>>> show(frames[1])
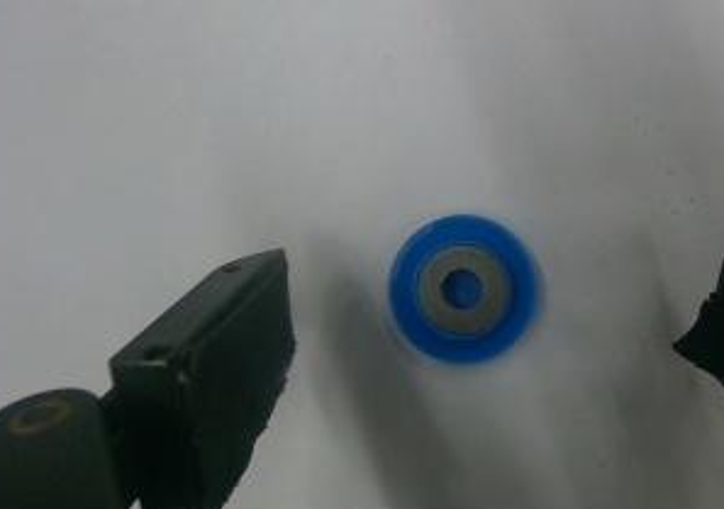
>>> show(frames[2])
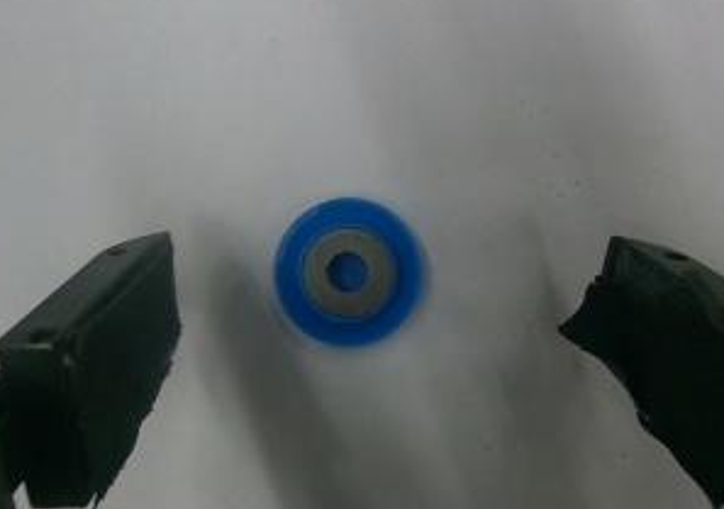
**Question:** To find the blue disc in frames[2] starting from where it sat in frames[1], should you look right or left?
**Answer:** left

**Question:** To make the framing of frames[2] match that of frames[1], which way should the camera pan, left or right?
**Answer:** left

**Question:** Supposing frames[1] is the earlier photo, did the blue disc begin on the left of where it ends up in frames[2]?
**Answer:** no

